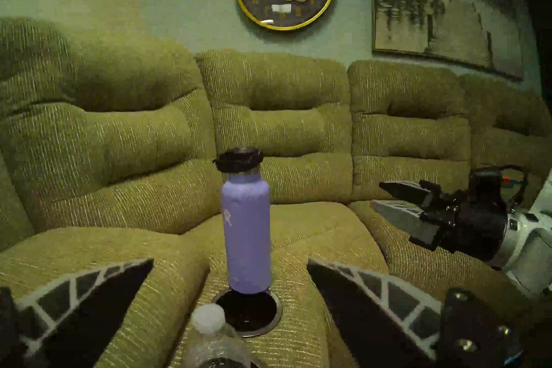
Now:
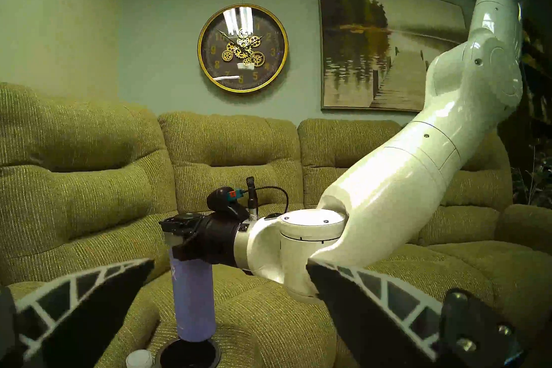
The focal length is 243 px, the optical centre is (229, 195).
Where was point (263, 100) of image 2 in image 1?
[307, 39]
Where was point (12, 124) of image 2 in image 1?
[40, 59]
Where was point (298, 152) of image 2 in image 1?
[348, 97]
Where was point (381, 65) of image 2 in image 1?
[435, 9]
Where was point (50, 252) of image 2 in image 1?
[88, 196]
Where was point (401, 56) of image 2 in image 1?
[453, 3]
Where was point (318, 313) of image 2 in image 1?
[372, 269]
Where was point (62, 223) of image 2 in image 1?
[99, 166]
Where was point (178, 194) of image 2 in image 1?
[218, 139]
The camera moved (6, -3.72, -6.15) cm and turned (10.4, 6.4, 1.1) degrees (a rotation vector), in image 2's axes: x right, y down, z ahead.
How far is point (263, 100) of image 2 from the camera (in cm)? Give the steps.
Same point in image 1: (307, 39)
Lens distortion: too large to triangulate
Depth: about 165.0 cm
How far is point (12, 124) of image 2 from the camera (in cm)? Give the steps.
Same point in image 1: (40, 59)
Lens distortion: too large to triangulate
Depth: about 53.8 cm
